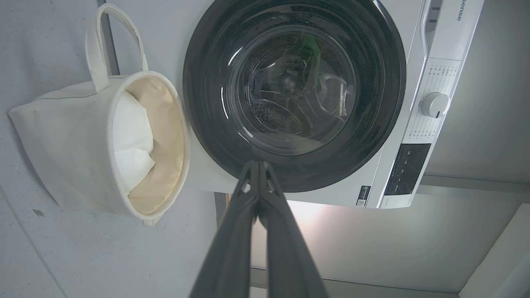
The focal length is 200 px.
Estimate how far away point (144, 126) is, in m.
0.49
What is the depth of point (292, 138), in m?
0.53
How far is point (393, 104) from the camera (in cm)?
41.0
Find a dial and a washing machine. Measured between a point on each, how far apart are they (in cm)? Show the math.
Dial: pixel (437, 102), depth ≈ 41.3 cm
Washing machine: pixel (315, 84), depth ≈ 48.3 cm
Offset across the image ≈ 24.4 cm
Depth offset = 48.3 − 41.3 = 7.0 cm
Straight-line distance = √(offset across the image² + depth offset²) = √(24.4² + 7.0²) = 25.4 cm
